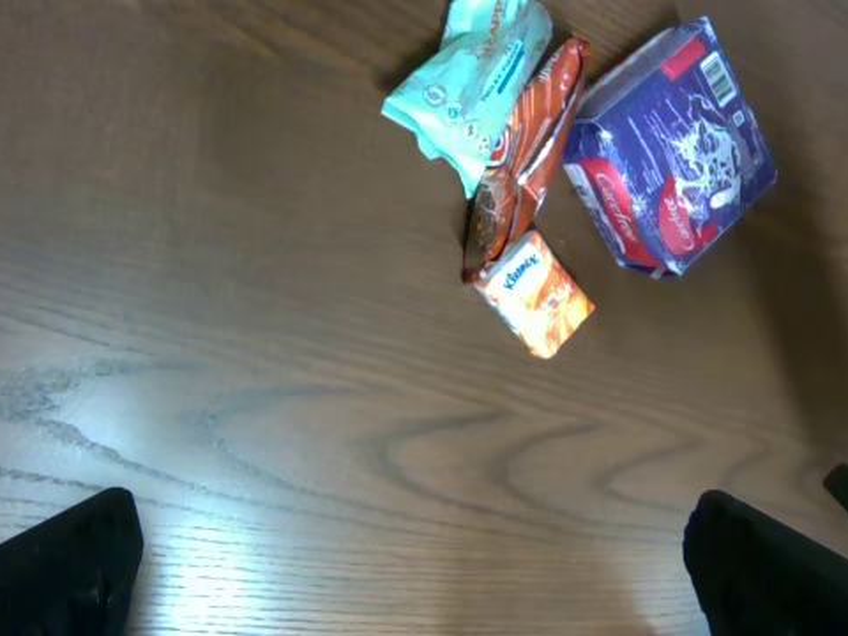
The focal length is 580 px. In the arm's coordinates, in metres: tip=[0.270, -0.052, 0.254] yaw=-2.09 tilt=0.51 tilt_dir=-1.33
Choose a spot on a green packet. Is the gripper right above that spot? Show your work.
Green packet: pixel (454, 98)
Spot straight below the gripper: (237, 328)
Gap right in the picture ≈ 0.120 m
Gap up in the picture ≈ 0.134 m
Picture right, in the arm's axes = (cos(yaw), sin(yaw)) = (cos(-2.09), sin(-2.09)) = (-0.496, -0.868)
Picture up, in the arm's axes = (-sin(yaw), cos(yaw)) = (0.868, -0.496)
Move = gap right × picture right + gap up × picture up = 0.120 × (-0.496, -0.868) + 0.134 × (0.868, -0.496) = (0.057, -0.171) m
New position = tip + move = (0.270, -0.052) + (0.057, -0.171) = (0.327, -0.223) m
Distance to move = √(0.057² + (-0.171)²) = 0.180 m
Lined up (within 0.02 m)? 0.180 ≥ 0.02, so no
